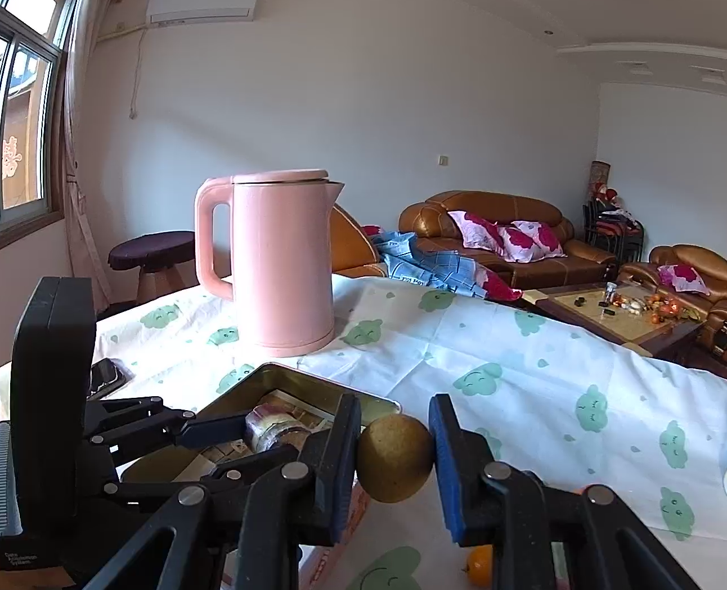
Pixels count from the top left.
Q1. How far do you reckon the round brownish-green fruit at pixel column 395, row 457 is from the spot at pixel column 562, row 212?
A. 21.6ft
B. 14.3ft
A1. B.

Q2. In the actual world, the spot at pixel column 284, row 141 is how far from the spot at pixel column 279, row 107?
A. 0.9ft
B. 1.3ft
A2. A.

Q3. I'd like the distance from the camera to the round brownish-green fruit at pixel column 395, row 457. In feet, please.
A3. 0.3ft

